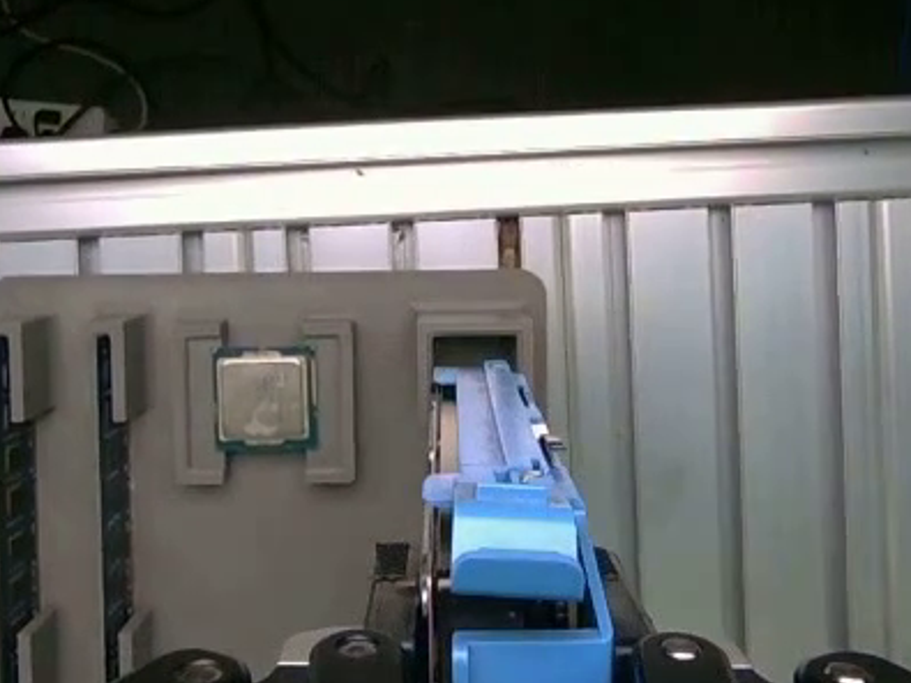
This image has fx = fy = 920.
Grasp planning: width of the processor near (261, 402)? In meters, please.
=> about 0.035m
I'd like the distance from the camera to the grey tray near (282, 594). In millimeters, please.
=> about 341mm
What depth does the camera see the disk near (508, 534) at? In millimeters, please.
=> about 133mm
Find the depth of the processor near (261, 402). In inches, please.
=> about 12.8in
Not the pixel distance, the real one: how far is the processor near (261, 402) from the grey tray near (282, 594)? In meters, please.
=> about 0.077m
